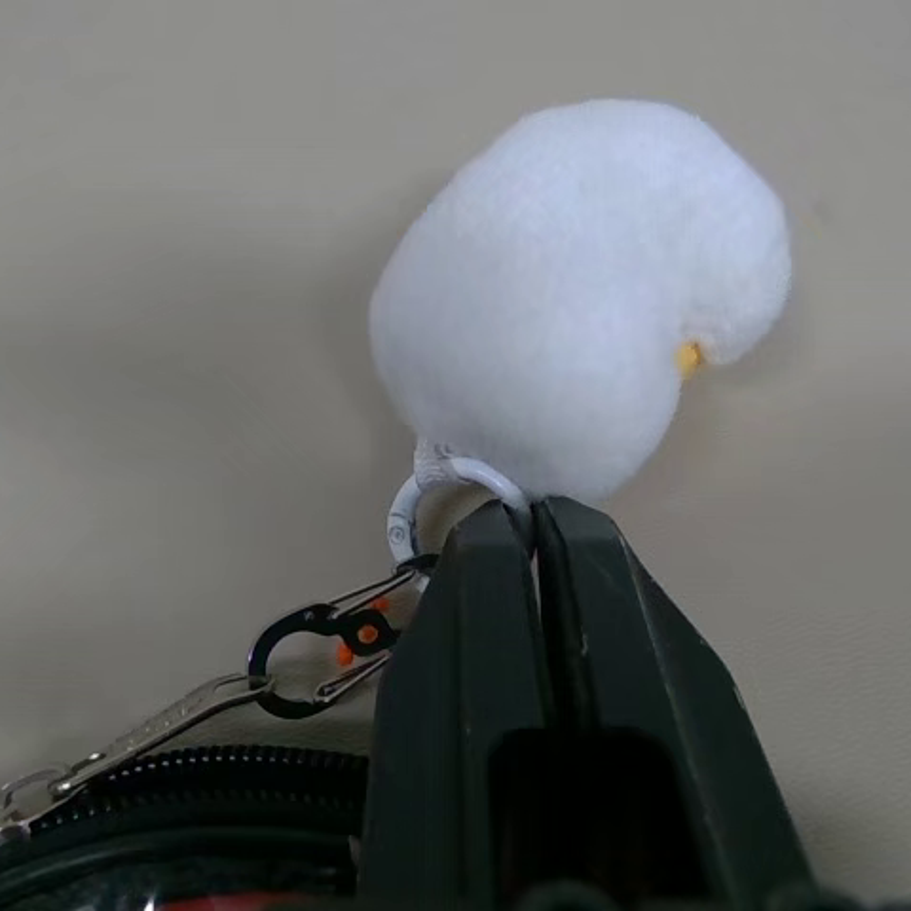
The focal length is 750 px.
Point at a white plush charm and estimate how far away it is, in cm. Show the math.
Location: (602, 255)
Endpoints: (434, 445), (718, 136)
Size in pixels = sqrt((718 - 434)**2 + (445 - 136)**2) = 420 px
True size ~ 5.7 cm
Depth = focal length * true size / size in pixels = 750 * 5.7 / 420 = 10.2 cm
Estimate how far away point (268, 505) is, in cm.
12.0
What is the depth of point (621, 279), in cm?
9.3
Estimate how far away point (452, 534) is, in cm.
8.1
